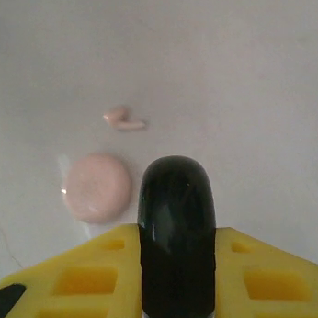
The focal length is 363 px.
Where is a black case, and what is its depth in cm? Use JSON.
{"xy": [176, 189], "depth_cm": 9.0}
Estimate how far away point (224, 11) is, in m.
0.287
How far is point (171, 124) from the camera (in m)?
0.269
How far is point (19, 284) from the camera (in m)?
0.064
